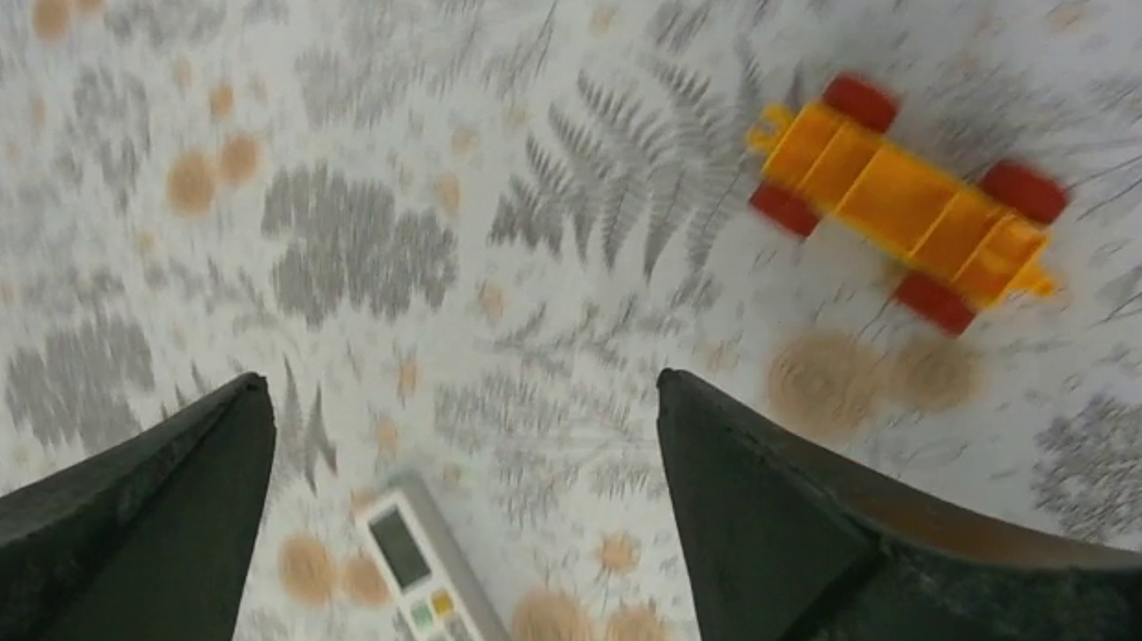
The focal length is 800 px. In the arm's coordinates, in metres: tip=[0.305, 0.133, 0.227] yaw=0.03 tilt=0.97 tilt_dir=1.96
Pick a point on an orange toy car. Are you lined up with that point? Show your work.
Orange toy car: pixel (965, 233)
Going straight down, the gripper lands at: (706, 335)
Error right in the image ≈ 0.095 m
Error up in the image ≈ 0.038 m
Image right, in the arm's axes = (cos(yaw), sin(yaw)) = (cos(0.03), sin(0.03)) = (1.000, 0.030)
Image up, in the arm's axes = (-sin(yaw), cos(yaw)) = (-0.030, 1.000)
Move = error right × image right + error up × image up = 0.095 × (1.000, 0.030) + 0.038 × (-0.030, 1.000) = (0.094, 0.041) m
New position = tip + move = (0.305, 0.133) + (0.094, 0.041) = (0.399, 0.174) m
Distance to move = √(0.094² + 0.041²) = 0.103 m
Lined up (within 0.02 m)? 0.103 ≥ 0.02, so no
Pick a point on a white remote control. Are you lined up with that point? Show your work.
White remote control: pixel (459, 632)
Going straight down, the gripper lands at: (706, 335)
Error right in the image ≈ -0.117 m
Error up in the image ≈ -0.148 m
Image right, in the arm's axes = (cos(yaw), sin(yaw)) = (cos(0.03), sin(0.03)) = (1.000, 0.030)
Image up, in the arm's axes = (-sin(yaw), cos(yaw)) = (-0.030, 1.000)
Move = error right × image right + error up × image up = -0.117 × (1.000, 0.030) + (-0.148) × (-0.030, 1.000) = (-0.113, -0.152) m
New position = tip + move = (0.305, 0.133) + (-0.113, -0.152) = (0.192, -0.019) m
Distance to move = √((-0.113)² + (-0.152)²) = 0.189 m
Lined up (within 0.02 m)? 0.189 ≥ 0.02, so no
